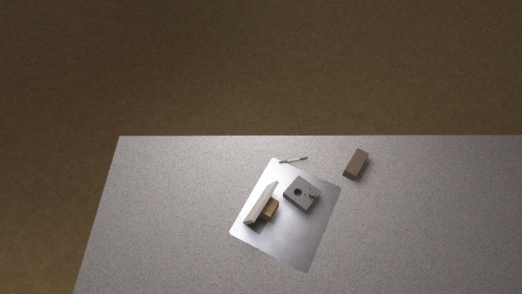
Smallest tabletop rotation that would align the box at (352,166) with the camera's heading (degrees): 33°
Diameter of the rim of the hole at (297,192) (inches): 1.1 inches
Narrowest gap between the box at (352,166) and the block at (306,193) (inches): 4.8 inches
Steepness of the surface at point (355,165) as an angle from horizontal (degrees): 0°
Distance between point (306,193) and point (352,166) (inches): 8.1 inches
